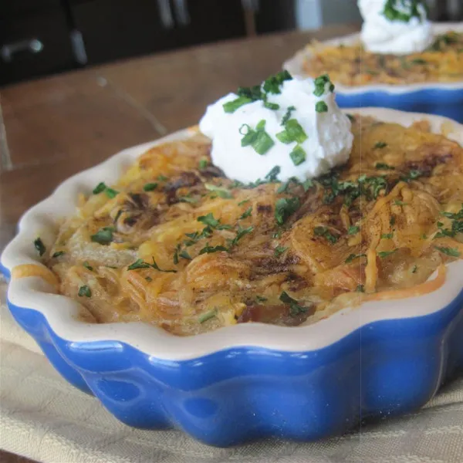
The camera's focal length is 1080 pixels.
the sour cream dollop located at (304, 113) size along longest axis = 39 mm
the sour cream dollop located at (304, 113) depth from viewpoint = 287 mm
